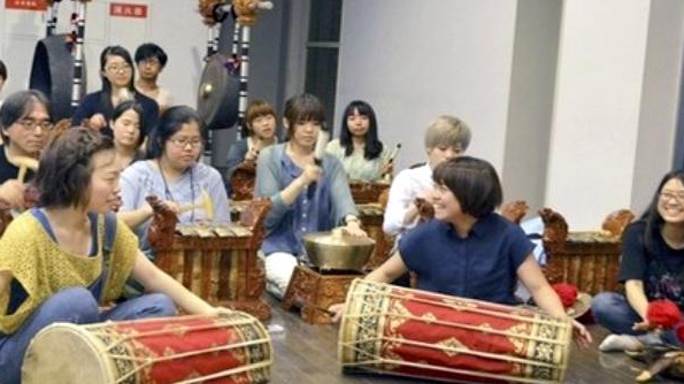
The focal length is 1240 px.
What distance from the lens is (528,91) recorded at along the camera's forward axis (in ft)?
23.5

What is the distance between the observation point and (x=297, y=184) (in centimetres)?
497

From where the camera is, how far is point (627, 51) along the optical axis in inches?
247

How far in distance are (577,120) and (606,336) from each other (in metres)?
1.99

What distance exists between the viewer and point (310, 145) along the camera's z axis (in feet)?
17.0

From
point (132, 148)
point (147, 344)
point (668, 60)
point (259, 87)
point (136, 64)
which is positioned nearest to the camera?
point (147, 344)

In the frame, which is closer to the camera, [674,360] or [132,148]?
[674,360]

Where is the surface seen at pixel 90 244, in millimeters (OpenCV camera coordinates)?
(-697, 145, 3430)

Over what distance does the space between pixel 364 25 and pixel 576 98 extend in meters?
2.94

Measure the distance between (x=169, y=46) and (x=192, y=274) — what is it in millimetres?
4477

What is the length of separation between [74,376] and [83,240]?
46 centimetres

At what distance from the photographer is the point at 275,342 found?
4405mm

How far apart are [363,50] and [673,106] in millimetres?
3431

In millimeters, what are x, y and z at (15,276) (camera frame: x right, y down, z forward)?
(-851, 220, 3227)

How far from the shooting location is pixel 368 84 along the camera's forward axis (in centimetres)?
911

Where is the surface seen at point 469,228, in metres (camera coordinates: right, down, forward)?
(0.42, 0.12, 4.04)

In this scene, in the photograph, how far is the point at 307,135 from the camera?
5135 mm

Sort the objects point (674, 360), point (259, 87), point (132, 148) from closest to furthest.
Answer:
1. point (674, 360)
2. point (132, 148)
3. point (259, 87)

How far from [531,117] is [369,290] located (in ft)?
11.9

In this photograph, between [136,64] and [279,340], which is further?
[136,64]

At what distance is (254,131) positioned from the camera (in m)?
6.76

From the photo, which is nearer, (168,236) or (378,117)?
(168,236)

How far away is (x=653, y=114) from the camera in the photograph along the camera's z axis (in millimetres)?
6213
